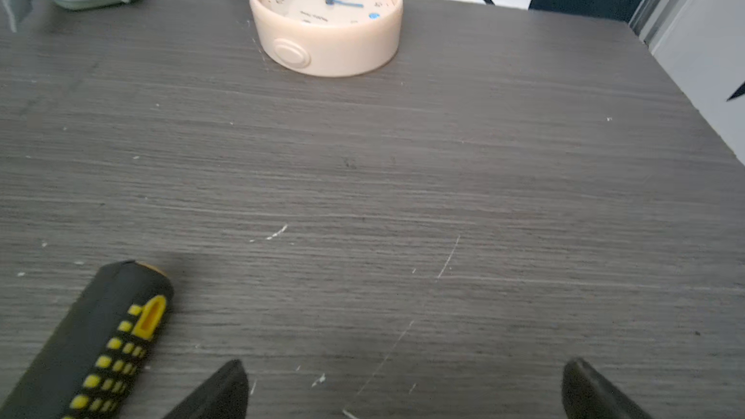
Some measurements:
I need to move sideways to line up with the beige clock at (326, 6), and the move is 0.06 meters to the left.
The forward offset of the beige clock at (326, 6) from the gripper's fingertips along the gripper's axis is 0.22 meters.
In tool coordinates, the vertical delta from the gripper's pointing axis to the beige clock at (326, 6) is 0.09 meters up.
